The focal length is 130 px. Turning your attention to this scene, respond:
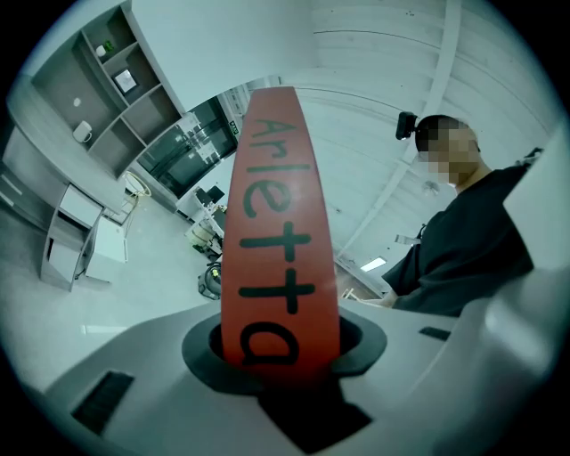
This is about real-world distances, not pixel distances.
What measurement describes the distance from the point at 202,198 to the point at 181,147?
4.741 ft

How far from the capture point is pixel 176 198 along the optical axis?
3.203 meters

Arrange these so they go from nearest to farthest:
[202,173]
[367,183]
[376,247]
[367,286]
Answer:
[367,183] < [376,247] < [202,173] < [367,286]

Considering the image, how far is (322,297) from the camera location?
0.057 meters

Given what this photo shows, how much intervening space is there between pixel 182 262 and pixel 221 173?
2940mm

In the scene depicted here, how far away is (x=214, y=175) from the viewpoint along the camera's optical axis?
12.011 ft

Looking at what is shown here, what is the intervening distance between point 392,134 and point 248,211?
200.5 cm

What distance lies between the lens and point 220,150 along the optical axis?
341.4 cm

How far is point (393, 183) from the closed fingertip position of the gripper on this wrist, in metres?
2.036

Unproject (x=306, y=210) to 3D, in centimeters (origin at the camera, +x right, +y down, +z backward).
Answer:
(1.2, -0.9, -7.0)

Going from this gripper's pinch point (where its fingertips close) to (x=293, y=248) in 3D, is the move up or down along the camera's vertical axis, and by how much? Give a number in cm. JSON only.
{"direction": "up", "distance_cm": 4.4}

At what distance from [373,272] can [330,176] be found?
3.460 meters

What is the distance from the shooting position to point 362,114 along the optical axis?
119.9 cm

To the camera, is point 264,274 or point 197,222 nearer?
point 264,274

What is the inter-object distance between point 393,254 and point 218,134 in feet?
17.784

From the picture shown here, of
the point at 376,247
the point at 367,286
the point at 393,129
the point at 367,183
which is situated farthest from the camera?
the point at 367,286

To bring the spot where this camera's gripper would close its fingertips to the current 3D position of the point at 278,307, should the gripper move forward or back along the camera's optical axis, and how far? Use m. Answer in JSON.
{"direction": "back", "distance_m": 0.054}

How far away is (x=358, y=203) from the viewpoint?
7.915 ft

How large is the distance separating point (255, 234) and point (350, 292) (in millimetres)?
4491

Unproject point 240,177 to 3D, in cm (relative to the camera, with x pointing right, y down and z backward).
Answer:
(-2.6, -3.1, -7.7)

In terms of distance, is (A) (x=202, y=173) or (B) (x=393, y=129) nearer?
(B) (x=393, y=129)

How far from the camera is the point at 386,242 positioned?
8.322 feet

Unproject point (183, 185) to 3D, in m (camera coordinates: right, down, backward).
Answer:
(-2.873, -1.236, -3.246)

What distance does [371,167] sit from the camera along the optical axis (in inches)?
66.52

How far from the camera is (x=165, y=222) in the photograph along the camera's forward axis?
92.47 inches

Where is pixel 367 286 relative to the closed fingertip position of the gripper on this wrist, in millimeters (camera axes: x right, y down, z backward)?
(2925, 1985, -3980)

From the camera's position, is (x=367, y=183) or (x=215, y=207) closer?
(x=367, y=183)
